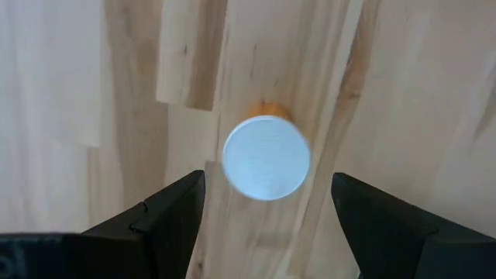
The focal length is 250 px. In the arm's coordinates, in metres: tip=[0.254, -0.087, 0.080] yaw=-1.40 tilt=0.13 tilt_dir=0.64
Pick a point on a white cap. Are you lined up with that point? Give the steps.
White cap: at (266, 157)
Going straight down, the gripper lands at: (271, 168)
Offset right in the picture ≈ -0.003 m
Offset up in the picture ≈ 0.006 m
Picture right, in the arm's axes = (cos(yaw), sin(yaw)) = (cos(-1.40), sin(-1.40)) = (0.170, -0.985)
Picture up, in the arm's axes = (-sin(yaw), cos(yaw)) = (0.985, 0.170)
Move = offset right × picture right + offset up × picture up = -0.003 × (0.170, -0.985) + 0.006 × (0.985, 0.170) = (0.005, 0.004) m
Target = tip + move = (0.254, -0.087) + (0.005, 0.004) = (0.259, -0.083) m
Length of the move = √(0.005² + 0.004²) = 0.006 m
Lined up (within 0.02 m)? 0.006 < 0.02, so yes
